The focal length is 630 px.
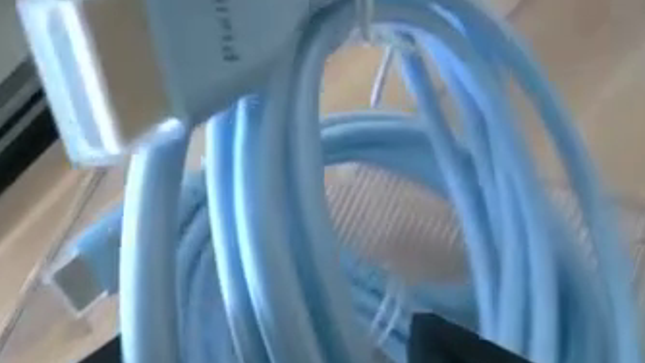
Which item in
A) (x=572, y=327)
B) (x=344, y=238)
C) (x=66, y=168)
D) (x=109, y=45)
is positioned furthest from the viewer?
(x=66, y=168)

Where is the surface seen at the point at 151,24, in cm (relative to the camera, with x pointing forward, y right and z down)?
(6.6, -1.8, -1.7)

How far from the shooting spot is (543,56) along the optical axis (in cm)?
27.1

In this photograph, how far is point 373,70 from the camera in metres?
0.29

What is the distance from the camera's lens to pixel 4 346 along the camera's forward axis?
0.26 meters

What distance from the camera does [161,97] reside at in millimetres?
67

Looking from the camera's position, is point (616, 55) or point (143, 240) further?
point (616, 55)

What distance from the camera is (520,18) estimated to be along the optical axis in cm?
28.1

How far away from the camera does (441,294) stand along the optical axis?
0.23 metres

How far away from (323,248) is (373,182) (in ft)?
0.55

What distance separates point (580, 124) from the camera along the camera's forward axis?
25.4cm

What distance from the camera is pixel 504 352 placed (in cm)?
9.1

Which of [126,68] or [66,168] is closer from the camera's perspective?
[126,68]

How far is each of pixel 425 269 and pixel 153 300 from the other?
0.580 ft

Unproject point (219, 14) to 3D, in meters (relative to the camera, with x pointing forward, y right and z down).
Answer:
(0.074, -0.012, -0.019)

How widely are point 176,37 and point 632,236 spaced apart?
8.14 inches

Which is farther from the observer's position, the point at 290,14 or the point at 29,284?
the point at 29,284

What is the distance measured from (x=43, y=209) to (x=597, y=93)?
24.8 centimetres

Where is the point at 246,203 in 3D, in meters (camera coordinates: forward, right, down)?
(0.088, -0.011, 0.003)

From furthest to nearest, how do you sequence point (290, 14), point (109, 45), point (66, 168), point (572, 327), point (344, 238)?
point (66, 168) > point (344, 238) > point (572, 327) > point (290, 14) > point (109, 45)

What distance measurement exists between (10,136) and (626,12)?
0.918 feet

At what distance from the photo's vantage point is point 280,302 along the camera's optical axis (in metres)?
0.09

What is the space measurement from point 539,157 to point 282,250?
0.18 metres
